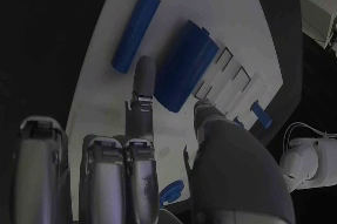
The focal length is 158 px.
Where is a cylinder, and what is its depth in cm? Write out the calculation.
Position in the image: (187, 61)
Endpoints: (165, 55), (200, 78)
Size in the image = sqrt((200 - 165)^2 + (78 - 55)^2) = 42 px
Physical size: about 3.3 cm
Distance from the camera = focal length * physical size / size in the image = 158 * 3.3 / 42 = 12.4 cm
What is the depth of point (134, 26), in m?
0.10
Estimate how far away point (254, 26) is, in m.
0.16
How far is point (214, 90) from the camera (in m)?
0.18
